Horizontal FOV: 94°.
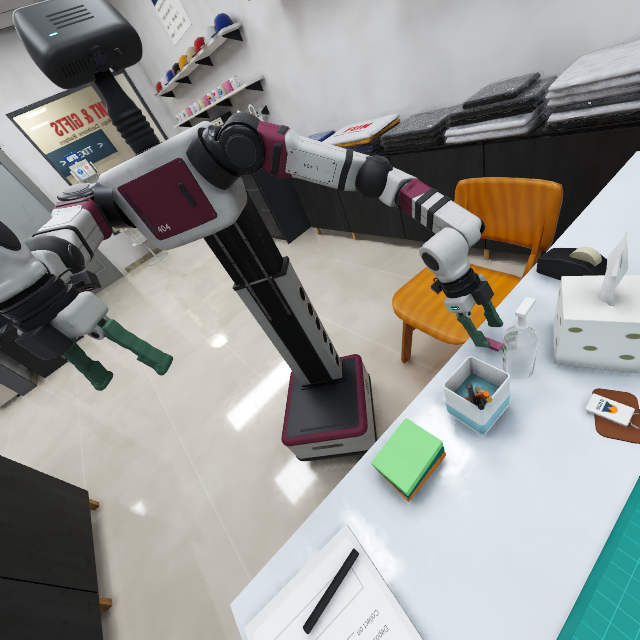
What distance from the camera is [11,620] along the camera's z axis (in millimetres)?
925

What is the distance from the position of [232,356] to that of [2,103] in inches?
177.12

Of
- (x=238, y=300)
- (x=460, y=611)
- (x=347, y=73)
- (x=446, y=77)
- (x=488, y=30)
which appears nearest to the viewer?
(x=460, y=611)

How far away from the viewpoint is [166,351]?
8.665ft

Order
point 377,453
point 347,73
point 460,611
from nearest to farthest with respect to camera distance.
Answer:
point 460,611, point 377,453, point 347,73

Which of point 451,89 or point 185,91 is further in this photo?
point 185,91

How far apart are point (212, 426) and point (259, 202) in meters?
2.29

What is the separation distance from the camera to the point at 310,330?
1.17 metres

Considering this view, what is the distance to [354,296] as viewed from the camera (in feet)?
7.22

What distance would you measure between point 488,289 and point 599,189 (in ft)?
4.15

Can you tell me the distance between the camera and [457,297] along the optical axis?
1.892ft

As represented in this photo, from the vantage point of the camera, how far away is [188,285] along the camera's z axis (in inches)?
139.94

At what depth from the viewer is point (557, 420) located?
1.653 ft

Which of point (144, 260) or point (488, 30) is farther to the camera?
point (144, 260)

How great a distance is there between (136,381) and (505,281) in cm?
270.0

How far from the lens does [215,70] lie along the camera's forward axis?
320.3 centimetres

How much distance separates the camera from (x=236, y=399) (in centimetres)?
189.1

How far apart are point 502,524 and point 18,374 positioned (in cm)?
420.5

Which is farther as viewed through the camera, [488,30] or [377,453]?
[488,30]

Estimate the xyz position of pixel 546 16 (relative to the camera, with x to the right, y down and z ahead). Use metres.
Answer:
(1.026, -1.375, 1.340)

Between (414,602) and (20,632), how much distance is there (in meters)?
1.31

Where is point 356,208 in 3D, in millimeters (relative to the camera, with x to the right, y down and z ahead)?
(305, -931, 2470)

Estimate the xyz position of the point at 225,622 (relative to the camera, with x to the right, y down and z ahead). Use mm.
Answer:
(-349, 1117, 1092)
